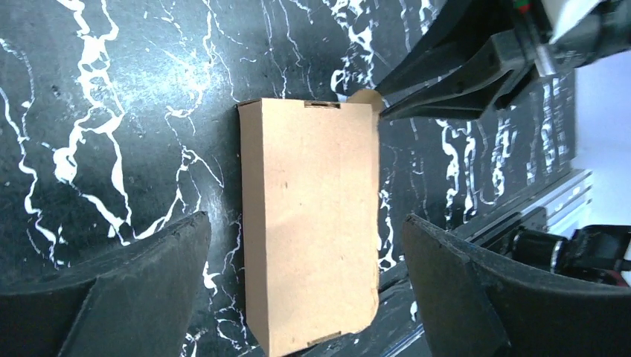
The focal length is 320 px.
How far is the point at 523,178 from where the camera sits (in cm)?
50.1

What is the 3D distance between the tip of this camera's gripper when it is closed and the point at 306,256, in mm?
89

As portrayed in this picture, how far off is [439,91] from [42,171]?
0.849 feet

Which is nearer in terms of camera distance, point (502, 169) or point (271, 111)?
point (271, 111)

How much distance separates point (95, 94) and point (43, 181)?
0.060 metres

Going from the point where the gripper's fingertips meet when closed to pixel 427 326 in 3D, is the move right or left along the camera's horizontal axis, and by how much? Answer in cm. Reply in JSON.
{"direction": "right", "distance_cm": 4.6}

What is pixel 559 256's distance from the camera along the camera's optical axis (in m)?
0.431

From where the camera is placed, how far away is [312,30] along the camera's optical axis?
27.4 cm

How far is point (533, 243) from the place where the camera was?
0.459 m

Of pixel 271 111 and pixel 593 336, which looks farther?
pixel 271 111

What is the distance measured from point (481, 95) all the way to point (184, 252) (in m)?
0.228

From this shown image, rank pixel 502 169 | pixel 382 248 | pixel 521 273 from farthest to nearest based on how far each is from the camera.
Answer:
pixel 502 169 → pixel 382 248 → pixel 521 273

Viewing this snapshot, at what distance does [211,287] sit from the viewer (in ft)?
0.819

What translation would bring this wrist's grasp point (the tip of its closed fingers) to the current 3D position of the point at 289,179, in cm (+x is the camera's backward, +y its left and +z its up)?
(-6.9, 1.2, 1.9)

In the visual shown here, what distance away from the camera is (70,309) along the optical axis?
6.3 centimetres

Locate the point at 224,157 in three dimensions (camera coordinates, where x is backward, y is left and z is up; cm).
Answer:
(-24.5, 6.5, 1.8)

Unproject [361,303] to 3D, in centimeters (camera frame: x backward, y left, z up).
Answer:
(-26.0, -4.2, -9.9)

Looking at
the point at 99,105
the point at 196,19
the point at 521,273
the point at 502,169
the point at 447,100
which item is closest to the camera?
the point at 521,273

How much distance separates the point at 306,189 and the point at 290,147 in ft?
0.103

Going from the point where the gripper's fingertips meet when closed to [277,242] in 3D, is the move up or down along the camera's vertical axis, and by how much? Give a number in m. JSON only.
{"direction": "down", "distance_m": 0.023}

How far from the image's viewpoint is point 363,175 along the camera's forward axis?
9.88 inches

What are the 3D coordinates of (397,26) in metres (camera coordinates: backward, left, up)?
(-0.327, -0.090, 0.159)

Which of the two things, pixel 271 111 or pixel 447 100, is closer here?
pixel 271 111

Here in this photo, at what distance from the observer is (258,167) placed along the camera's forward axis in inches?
8.47

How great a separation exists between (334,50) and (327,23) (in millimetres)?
23

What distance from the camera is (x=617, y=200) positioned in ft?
2.004

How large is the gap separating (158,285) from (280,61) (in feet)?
0.686
